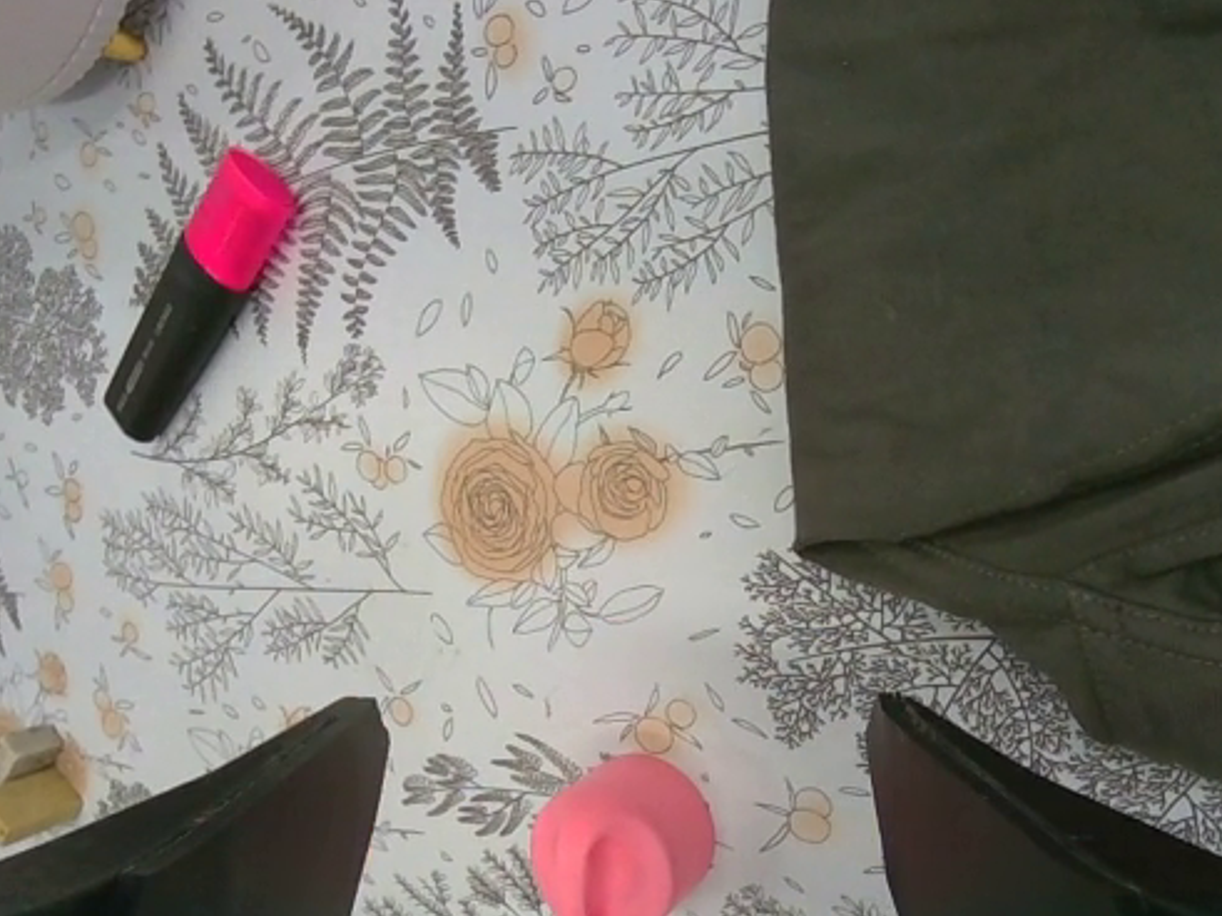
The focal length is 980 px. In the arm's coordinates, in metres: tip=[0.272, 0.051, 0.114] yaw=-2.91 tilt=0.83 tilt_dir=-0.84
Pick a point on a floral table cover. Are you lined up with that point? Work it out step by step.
Floral table cover: at (469, 484)
Where the gripper would land, going straight down: (825, 611)
Offset right in the picture ≈ -0.105 m
Offset up in the picture ≈ 0.028 m
Picture right, in the arm's axes = (cos(yaw), sin(yaw)) = (cos(-2.91), sin(-2.91)) = (-0.973, -0.230)
Picture up, in the arm's axes = (-sin(yaw), cos(yaw)) = (0.230, -0.973)
Move = offset right * picture right + offset up * picture up = -0.105 * (-0.973, -0.230) + 0.028 * (0.230, -0.973) = (0.109, -0.003) m
New position = tip + move = (0.272, 0.051) + (0.109, -0.003) = (0.381, 0.048) m
Distance to move = sqrt(0.109^2 + (-0.003)^2) = 0.109 m
Lined up (within 0.02 m)? 0.109 >= 0.02, so no
